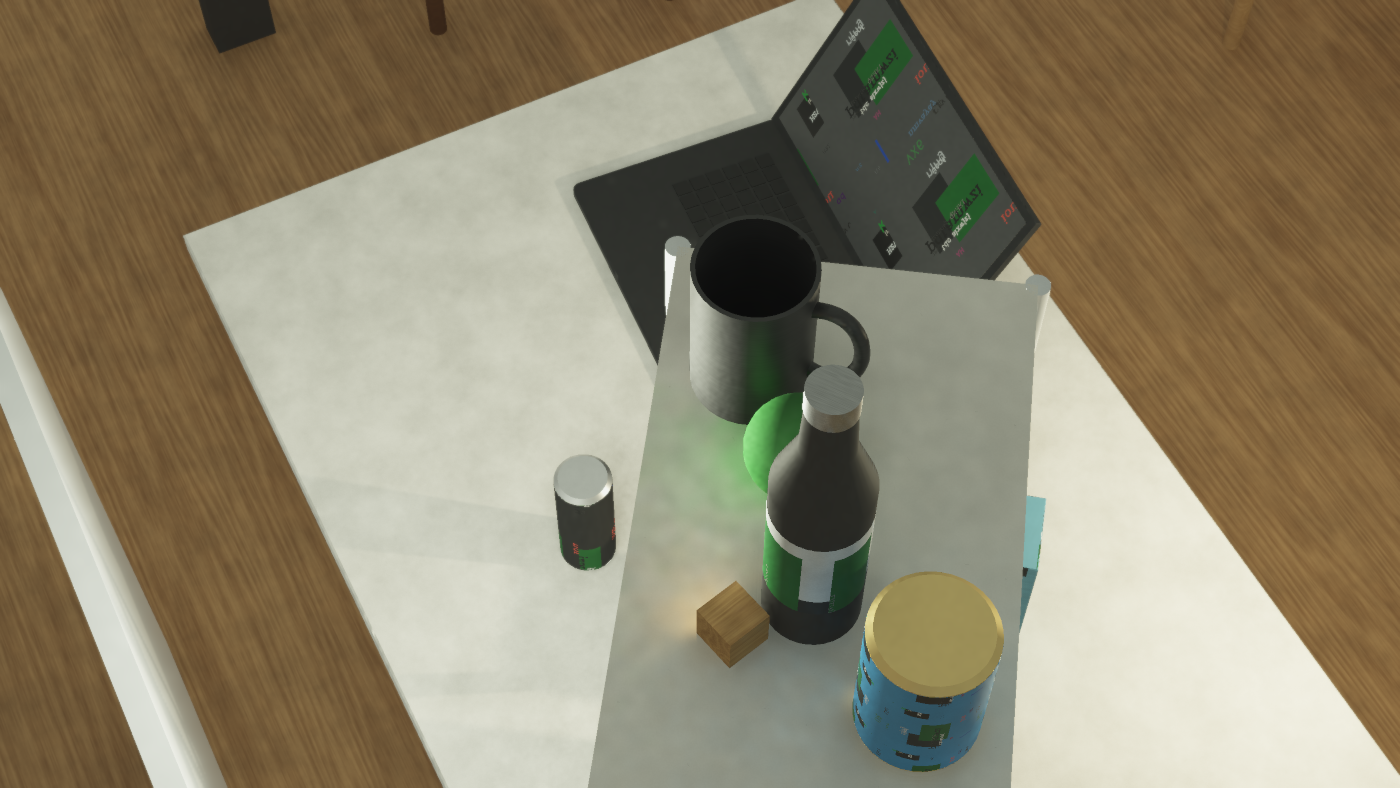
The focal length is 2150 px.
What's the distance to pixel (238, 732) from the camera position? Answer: 2.81 m.
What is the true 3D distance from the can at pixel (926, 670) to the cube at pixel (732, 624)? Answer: 0.14 m.
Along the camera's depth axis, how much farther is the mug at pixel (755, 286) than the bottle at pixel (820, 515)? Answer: 0.21 m.
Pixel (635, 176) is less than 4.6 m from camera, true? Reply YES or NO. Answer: YES.
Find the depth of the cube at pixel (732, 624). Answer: 1.23 m.
